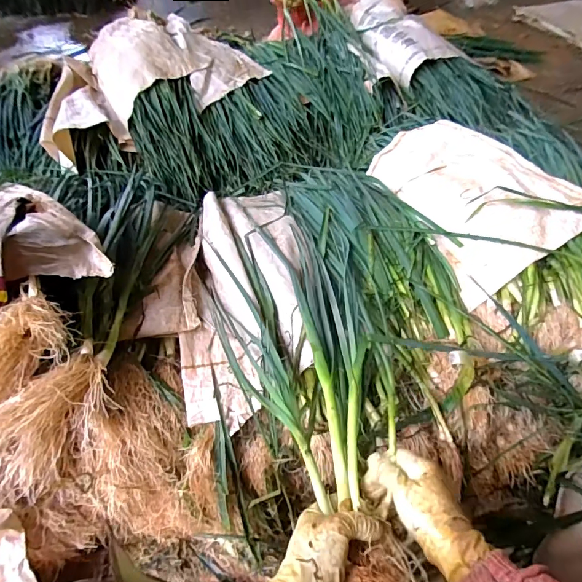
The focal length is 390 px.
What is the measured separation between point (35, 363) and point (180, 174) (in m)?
0.72

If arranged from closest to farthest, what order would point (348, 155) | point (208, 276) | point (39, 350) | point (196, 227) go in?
point (39, 350), point (208, 276), point (196, 227), point (348, 155)

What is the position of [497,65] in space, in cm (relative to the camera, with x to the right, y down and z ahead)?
(101.9, -111.2, 192.9)

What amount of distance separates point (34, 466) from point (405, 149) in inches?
37.43

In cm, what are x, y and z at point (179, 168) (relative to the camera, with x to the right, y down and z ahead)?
(-31.2, -34.1, 108.3)

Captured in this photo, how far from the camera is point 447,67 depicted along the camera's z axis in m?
1.21

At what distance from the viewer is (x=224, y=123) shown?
1.14 metres

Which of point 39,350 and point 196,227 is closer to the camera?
point 39,350

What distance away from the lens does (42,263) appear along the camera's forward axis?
0.58 meters

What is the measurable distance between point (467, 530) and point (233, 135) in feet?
3.55

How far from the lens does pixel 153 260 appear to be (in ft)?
2.52

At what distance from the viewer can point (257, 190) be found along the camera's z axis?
111.9 cm

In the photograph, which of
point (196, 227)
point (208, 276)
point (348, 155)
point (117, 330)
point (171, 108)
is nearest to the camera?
point (117, 330)

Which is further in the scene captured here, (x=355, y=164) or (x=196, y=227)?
(x=355, y=164)

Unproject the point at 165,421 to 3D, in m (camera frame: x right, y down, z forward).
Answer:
(-0.195, 0.203, 0.595)

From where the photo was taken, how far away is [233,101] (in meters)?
1.17

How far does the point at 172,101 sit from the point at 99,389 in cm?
89.2

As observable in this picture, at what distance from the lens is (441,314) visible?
68.7 cm

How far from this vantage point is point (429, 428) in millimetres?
595

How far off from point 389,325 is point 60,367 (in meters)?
0.51

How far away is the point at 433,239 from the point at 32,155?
3.839 feet

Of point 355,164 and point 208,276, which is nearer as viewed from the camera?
point 208,276

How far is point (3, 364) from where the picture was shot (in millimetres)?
468
